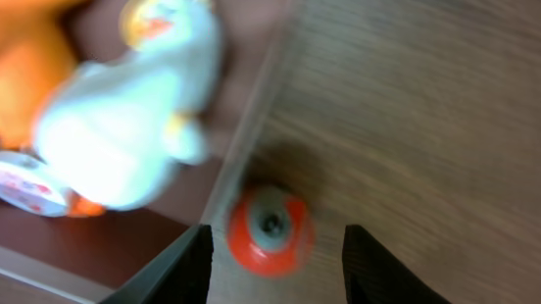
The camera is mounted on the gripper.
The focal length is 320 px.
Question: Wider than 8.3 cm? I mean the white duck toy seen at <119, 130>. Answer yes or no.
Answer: No.

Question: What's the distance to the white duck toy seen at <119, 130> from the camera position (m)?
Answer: Approximately 0.157 m.

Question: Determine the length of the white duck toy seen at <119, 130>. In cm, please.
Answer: Approximately 12.0 cm.

